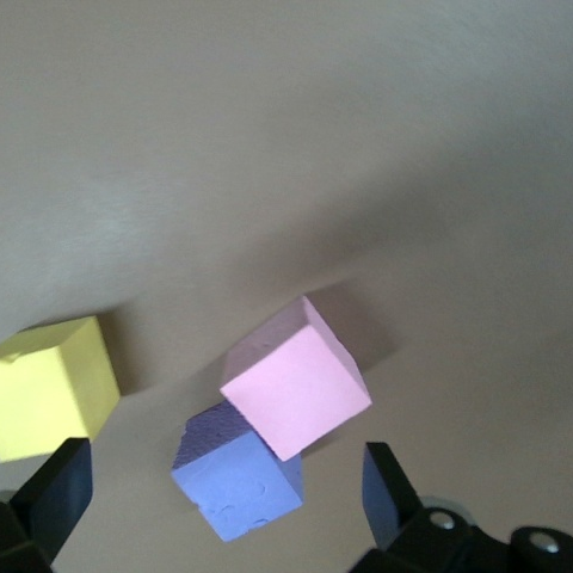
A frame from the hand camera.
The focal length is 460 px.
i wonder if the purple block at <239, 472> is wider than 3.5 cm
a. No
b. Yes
b. Yes
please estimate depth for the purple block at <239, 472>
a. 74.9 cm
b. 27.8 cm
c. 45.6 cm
b. 27.8 cm
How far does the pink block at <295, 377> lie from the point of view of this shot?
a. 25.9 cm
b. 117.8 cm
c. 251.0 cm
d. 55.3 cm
a. 25.9 cm
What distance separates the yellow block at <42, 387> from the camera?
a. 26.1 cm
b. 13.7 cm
a. 26.1 cm
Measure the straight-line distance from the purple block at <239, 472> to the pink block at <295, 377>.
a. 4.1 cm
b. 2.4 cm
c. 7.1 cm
c. 7.1 cm
